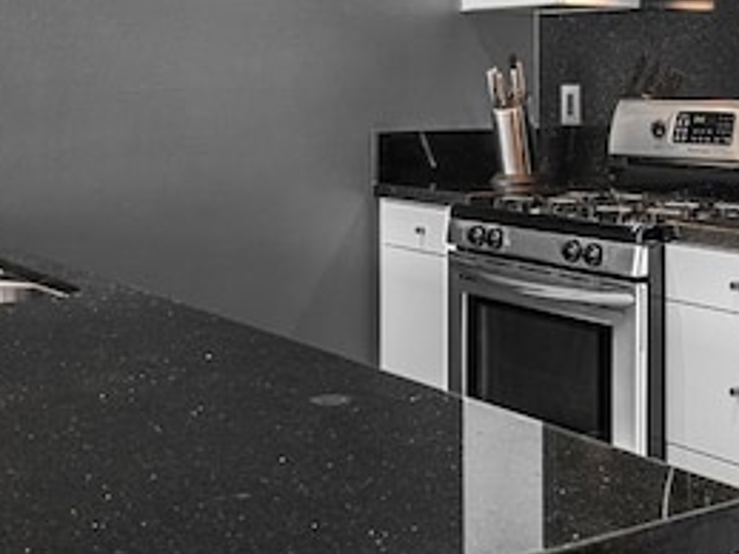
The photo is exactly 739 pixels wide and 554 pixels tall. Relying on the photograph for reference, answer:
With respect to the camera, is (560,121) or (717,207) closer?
(717,207)

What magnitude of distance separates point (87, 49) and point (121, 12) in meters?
0.12

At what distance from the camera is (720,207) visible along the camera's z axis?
10.8 ft

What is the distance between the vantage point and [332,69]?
151 inches

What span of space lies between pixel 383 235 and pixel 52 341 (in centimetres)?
226

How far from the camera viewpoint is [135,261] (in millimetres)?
3613

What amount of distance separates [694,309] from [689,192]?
0.70 meters

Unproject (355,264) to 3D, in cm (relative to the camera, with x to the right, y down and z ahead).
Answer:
(-4, -4, 394)

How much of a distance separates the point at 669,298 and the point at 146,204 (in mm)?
1320

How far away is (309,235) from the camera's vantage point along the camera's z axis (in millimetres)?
3855

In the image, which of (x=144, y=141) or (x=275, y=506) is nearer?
(x=275, y=506)

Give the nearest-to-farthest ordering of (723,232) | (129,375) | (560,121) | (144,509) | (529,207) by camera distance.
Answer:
(144,509), (129,375), (723,232), (529,207), (560,121)

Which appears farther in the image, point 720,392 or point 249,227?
point 249,227

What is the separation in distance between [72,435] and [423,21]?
2.83 meters

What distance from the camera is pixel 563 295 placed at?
3.20 m

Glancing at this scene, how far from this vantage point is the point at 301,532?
101cm

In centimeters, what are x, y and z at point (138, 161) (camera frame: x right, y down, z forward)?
(-55, -28, 359)

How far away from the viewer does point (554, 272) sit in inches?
128

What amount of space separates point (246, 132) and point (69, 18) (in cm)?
52

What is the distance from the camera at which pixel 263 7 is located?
371 centimetres

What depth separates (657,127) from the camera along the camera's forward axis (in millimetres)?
3609

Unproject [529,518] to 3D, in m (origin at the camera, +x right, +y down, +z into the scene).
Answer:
(0.11, 0.17, 1.04)

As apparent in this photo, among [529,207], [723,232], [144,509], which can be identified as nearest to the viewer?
[144,509]
